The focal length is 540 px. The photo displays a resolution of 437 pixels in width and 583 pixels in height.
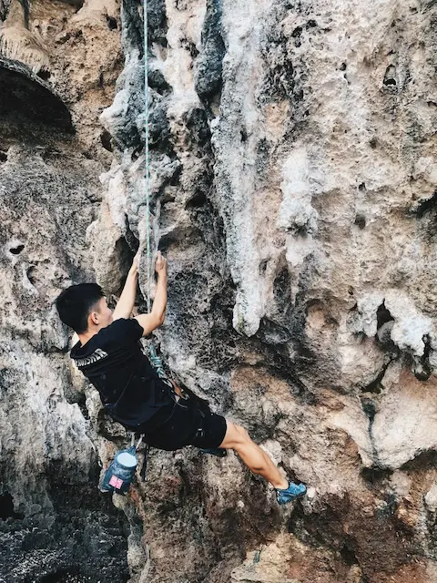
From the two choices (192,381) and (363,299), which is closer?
(363,299)

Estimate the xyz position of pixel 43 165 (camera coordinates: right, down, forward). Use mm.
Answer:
(-1987, -1430, 6145)

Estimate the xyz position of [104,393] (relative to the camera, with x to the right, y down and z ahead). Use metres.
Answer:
(-0.69, 0.61, 3.27)

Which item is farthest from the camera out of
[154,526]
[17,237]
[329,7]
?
[17,237]

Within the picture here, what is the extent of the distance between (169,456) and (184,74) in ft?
9.19

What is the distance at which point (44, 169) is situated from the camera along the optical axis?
20.0 ft

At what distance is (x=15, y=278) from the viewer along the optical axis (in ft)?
18.3

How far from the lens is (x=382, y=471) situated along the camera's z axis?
3.21m

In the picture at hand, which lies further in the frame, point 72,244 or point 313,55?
point 72,244

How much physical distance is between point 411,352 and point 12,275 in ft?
13.7

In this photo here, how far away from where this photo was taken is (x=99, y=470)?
5.96m

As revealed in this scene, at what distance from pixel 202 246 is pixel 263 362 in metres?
0.89

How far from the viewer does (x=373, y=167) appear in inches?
111

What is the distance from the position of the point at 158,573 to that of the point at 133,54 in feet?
12.9

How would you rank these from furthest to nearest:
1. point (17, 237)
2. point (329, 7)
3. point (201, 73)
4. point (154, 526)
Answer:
1. point (17, 237)
2. point (154, 526)
3. point (201, 73)
4. point (329, 7)

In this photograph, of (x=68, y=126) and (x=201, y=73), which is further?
(x=68, y=126)

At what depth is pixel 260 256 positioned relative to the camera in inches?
129

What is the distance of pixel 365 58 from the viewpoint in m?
2.76

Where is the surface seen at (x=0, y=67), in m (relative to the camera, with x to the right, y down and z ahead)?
(-2.21, -2.27, 5.50)

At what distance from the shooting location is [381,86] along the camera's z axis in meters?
2.78

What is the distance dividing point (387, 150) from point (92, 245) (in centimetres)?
259

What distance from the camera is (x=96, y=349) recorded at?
3090 millimetres

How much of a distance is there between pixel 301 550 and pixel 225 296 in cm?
177
